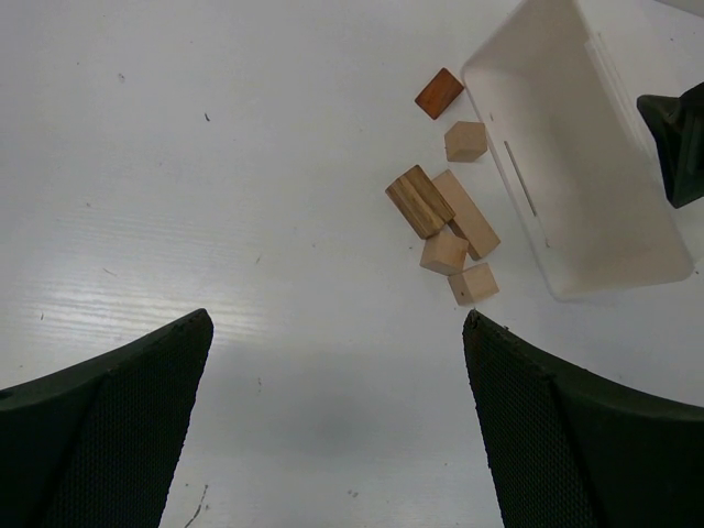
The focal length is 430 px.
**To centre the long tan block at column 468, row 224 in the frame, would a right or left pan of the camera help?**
right

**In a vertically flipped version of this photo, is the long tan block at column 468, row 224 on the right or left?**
right

